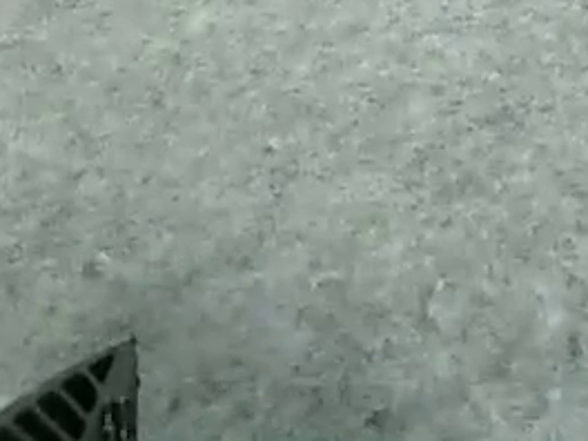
Prompt: the depth at the point at (x=533, y=172) (cm)? A rough figure will do.
Response: 28 centimetres.

Prompt: Give me the direct distance from the point at (x=377, y=370) to the point at (x=462, y=219). (in cm) A rough figure will do.
Response: 5 centimetres.

Prompt: Compared with the point at (x=263, y=439), is the point at (x=165, y=174) farther from the camera?
Response: Yes.

Prompt: Is the point at (x=359, y=145) or is the point at (x=377, y=370) the farther one from the camera?
Response: The point at (x=359, y=145).

Prompt: depth of the point at (x=462, y=219)
(in cm) A rough figure will do.
Response: 27 centimetres.

Prompt: Estimate the distance from the camera to the point at (x=419, y=433). (in cm) A rough figure will do.
Response: 24 centimetres.

Prompt: Quick check: how far is the point at (x=419, y=433) from the point at (x=263, y=439) (cm)? A rough figure will do.
Response: 4 centimetres.

